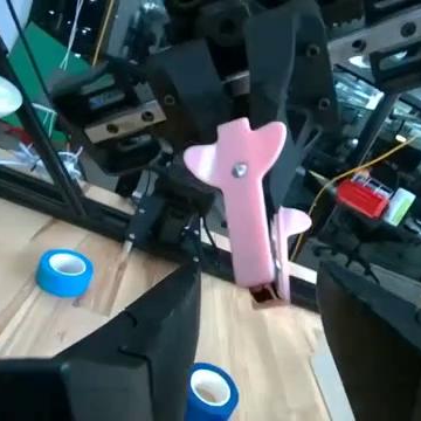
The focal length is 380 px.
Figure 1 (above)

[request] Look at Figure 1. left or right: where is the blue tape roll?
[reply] left
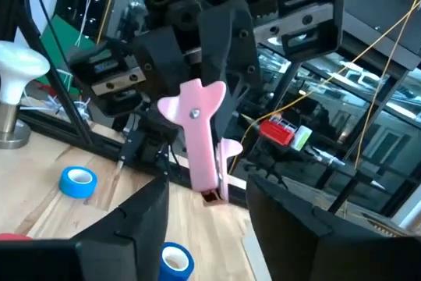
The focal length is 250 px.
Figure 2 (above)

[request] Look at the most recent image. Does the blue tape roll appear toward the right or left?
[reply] left
